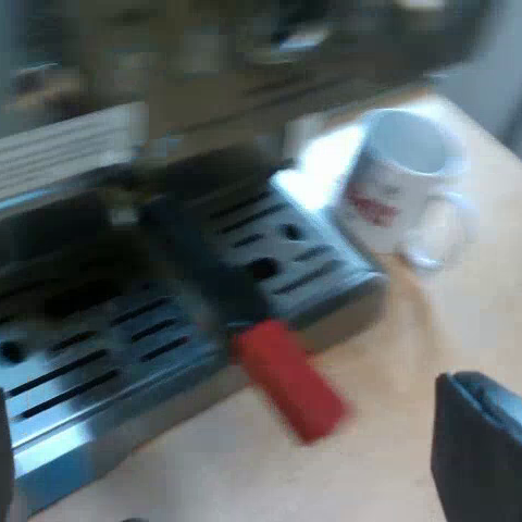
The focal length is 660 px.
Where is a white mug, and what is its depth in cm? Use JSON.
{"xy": [381, 196], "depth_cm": 52.1}
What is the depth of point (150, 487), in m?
0.406
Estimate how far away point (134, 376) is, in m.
0.389
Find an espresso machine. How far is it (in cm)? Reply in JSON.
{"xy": [35, 116], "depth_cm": 20.3}
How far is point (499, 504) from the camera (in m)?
0.095
